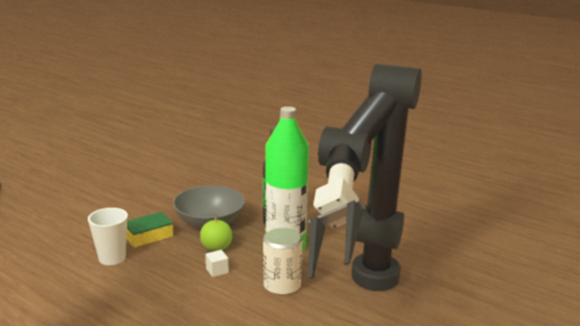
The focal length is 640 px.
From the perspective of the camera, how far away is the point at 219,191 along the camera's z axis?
1.52 m

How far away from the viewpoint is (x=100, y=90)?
2.39m

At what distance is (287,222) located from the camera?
132.0 centimetres

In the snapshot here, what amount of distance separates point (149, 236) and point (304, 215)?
0.34 meters

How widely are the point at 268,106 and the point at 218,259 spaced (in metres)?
1.05

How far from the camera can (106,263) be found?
4.261ft

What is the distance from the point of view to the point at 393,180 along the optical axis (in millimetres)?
1175

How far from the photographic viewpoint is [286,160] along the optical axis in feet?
4.14

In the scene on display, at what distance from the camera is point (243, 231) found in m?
1.44

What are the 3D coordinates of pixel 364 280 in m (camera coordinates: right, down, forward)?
(0.144, 0.226, 1.232)

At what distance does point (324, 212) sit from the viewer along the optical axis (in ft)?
3.30

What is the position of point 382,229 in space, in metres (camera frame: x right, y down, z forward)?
(0.173, 0.125, 1.191)

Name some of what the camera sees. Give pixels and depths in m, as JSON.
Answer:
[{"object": "bowl", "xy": [208, 205], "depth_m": 1.518}, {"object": "cube", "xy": [217, 263], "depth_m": 1.263}, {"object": "sponge", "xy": [149, 229], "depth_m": 1.369}, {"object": "bottle", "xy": [287, 176], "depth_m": 1.277}]

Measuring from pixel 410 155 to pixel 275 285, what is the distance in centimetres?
79.6
